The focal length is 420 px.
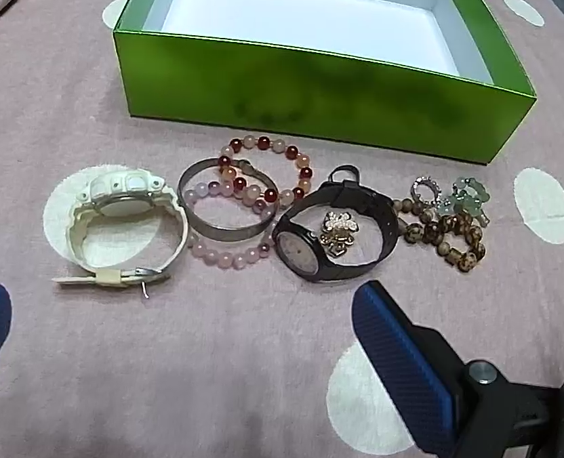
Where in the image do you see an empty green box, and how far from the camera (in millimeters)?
(322, 87), 236 millimeters

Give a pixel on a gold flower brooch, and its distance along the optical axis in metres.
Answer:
(340,230), 0.238 metres

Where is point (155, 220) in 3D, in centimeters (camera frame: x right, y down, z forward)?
(-7.2, -0.4, 23.3)

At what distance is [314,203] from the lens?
9.68 inches

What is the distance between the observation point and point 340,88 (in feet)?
0.776

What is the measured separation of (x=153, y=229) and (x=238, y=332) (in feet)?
0.251

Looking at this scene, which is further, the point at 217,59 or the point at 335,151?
the point at 335,151

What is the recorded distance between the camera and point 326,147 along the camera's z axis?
0.278m

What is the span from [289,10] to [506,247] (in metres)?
0.272

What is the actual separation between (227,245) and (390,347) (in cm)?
14.7

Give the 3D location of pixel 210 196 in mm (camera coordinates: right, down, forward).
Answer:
(-43, -20, 247)

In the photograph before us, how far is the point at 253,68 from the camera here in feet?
0.736

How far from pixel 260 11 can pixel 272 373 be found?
297mm

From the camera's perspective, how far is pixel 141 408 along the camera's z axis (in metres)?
0.185

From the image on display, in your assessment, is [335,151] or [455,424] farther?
[335,151]

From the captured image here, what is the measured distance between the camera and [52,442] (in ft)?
0.544

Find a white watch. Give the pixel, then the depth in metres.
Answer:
(122, 223), 0.228 metres

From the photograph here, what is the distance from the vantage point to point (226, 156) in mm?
250

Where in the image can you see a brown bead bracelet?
(447, 233)

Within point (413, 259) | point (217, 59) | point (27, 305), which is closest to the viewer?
point (27, 305)

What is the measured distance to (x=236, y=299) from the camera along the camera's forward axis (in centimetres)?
22.1

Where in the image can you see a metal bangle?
(227, 202)
